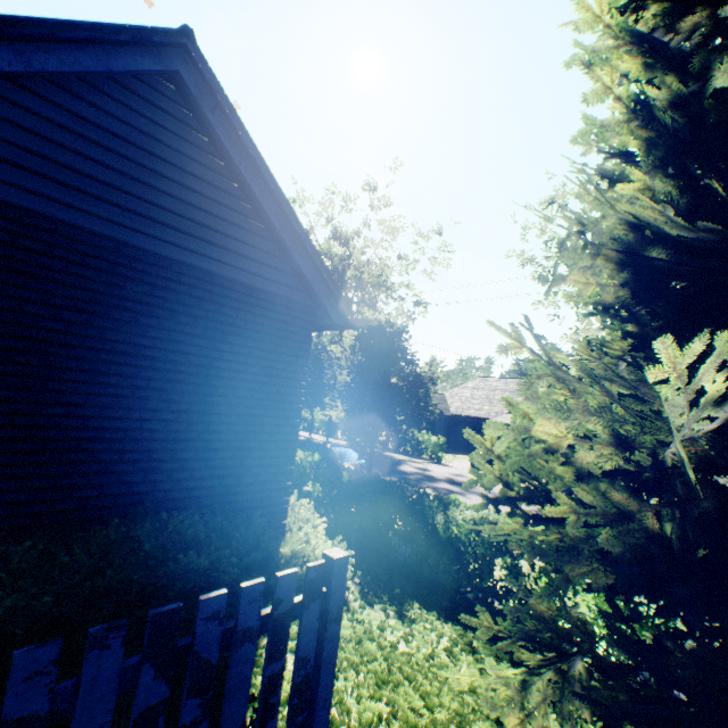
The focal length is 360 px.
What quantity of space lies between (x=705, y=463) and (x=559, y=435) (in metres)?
0.83

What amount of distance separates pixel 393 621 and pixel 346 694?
6.99ft

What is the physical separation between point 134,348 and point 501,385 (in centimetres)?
3759

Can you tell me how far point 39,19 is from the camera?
117 inches

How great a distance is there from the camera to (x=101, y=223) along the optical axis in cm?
380

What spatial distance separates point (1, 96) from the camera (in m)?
3.26

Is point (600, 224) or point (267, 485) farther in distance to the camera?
point (267, 485)

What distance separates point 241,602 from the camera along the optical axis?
5.90 ft

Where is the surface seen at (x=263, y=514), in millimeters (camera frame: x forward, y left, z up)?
(5234, 1448, -2167)

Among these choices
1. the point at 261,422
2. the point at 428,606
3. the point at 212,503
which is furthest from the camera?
the point at 428,606

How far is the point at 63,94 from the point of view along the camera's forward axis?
356 cm

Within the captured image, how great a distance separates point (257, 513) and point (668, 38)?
7.54m

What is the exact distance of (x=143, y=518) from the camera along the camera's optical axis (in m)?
3.73

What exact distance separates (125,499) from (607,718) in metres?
4.81

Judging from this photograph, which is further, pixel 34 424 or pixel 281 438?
pixel 281 438

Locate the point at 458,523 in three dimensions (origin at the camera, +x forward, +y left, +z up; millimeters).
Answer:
(6898, -1800, -3029)

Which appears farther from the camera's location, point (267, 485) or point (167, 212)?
point (267, 485)

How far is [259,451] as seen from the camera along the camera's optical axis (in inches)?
204

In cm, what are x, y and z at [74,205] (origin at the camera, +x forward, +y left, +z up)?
(364, 289, 159)

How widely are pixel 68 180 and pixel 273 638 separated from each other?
14.5ft

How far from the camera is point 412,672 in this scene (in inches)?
149

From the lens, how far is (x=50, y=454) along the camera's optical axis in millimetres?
3543

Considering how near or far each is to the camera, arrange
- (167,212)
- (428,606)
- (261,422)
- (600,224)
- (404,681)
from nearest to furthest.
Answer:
(600,224) → (404,681) → (167,212) → (261,422) → (428,606)
